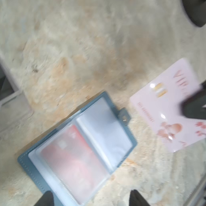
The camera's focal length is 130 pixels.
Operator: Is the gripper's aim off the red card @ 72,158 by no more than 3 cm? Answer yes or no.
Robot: No
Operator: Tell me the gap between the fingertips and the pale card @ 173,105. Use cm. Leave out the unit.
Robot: 10.8
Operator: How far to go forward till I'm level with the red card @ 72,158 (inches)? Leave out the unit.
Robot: 3.0
